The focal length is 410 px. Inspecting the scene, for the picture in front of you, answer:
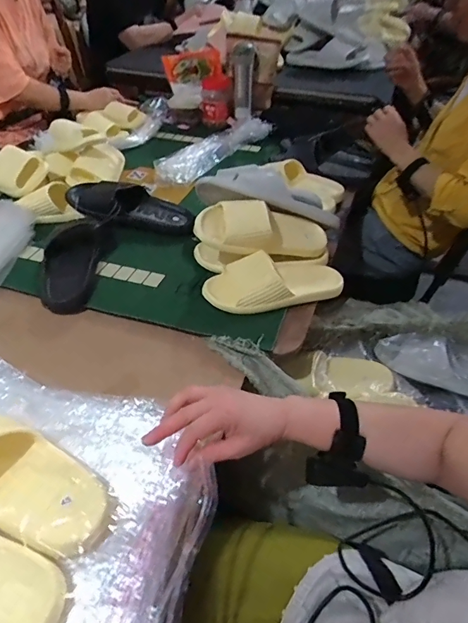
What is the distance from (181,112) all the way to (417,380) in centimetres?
130.1

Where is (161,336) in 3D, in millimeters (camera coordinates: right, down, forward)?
(-118, 41, 672)

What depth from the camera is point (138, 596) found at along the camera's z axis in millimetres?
402

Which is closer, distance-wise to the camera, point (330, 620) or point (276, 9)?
point (330, 620)

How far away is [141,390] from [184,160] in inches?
28.88

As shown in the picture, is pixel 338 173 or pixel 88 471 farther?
pixel 338 173

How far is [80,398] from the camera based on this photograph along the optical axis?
55.5cm

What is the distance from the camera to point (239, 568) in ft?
1.775

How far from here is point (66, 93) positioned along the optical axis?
4.618 ft

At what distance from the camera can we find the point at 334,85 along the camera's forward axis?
182.3 centimetres

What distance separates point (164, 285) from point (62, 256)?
0.694ft

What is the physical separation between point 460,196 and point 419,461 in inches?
26.69

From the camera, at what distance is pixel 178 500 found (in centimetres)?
46.4

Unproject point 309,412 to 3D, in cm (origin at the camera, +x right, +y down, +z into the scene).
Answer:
(9.1, 12.3, 49.6)

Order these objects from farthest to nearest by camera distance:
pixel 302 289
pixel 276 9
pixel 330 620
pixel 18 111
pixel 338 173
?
pixel 276 9 → pixel 18 111 → pixel 338 173 → pixel 302 289 → pixel 330 620

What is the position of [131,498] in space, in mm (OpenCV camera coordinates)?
(-115, 210, 460)

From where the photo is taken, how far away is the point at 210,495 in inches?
17.19

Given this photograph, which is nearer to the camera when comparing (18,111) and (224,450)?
(224,450)

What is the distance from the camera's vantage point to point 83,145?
3.385 ft

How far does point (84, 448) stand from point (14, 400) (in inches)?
5.22

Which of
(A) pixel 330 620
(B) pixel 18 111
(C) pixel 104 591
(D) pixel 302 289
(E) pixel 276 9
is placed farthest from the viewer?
(E) pixel 276 9

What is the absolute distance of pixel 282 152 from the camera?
1232 millimetres

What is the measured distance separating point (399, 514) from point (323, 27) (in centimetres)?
189.6
